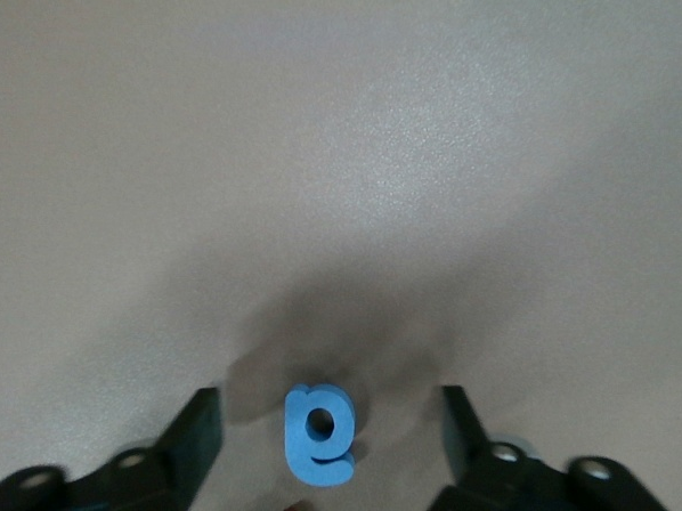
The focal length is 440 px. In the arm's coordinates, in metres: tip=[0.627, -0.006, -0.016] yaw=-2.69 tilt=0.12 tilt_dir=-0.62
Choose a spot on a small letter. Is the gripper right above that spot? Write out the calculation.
Small letter: at (321, 434)
Going straight down, the gripper lands at: (331, 399)
Offset right in the image ≈ -0.003 m
Offset up in the image ≈ -0.009 m
Image right, in the arm's axes = (cos(yaw), sin(yaw)) = (cos(-2.69), sin(-2.69)) = (-0.900, -0.436)
Image up, in the arm's axes = (-sin(yaw), cos(yaw)) = (0.436, -0.900)
Move = offset right × image right + offset up × image up = -0.003 × (-0.900, -0.436) + (-0.009) × (0.436, -0.900) = (-0.001, 0.009) m
Target = tip + move = (0.627, -0.006) + (-0.001, 0.009) = (0.626, 0.003) m
Distance to move = √((-0.001)² + 0.009²) = 0.009 m
Lined up (within 0.02 m)? 0.009 < 0.02, so yes
